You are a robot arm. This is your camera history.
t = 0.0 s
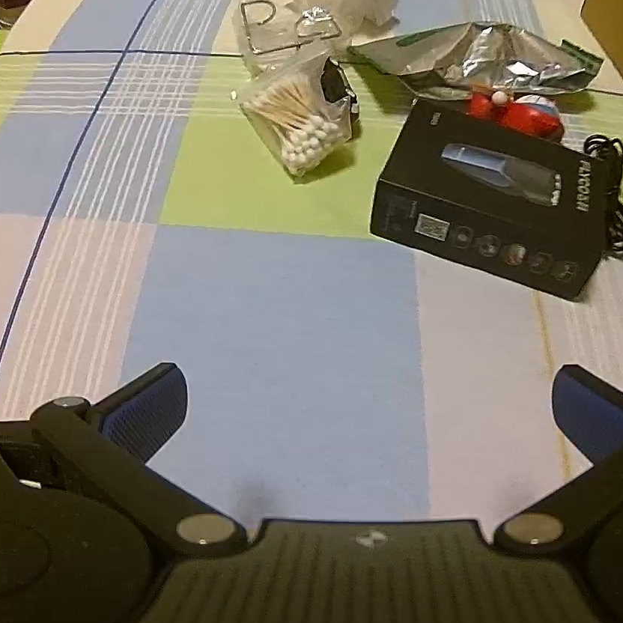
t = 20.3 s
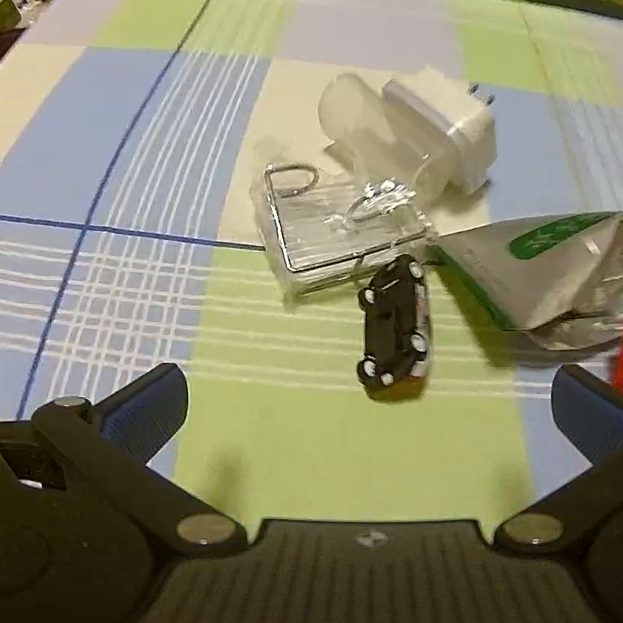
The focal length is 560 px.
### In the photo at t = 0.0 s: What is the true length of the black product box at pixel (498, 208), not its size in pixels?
about 12.3 cm

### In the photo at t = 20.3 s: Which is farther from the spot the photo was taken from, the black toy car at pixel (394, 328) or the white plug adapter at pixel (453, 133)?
the white plug adapter

